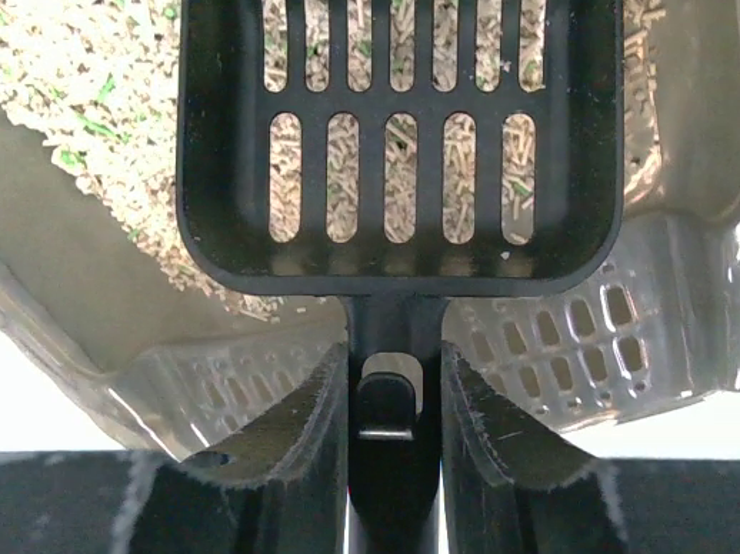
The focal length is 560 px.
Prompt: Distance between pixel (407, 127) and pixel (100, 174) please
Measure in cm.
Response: 14.9cm

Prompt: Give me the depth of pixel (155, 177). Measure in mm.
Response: 228mm

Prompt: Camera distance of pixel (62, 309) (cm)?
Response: 21.4cm

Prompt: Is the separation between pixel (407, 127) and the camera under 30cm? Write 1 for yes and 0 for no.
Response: 1

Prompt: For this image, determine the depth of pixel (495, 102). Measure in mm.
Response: 136mm

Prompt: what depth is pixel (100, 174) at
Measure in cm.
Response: 23.1cm

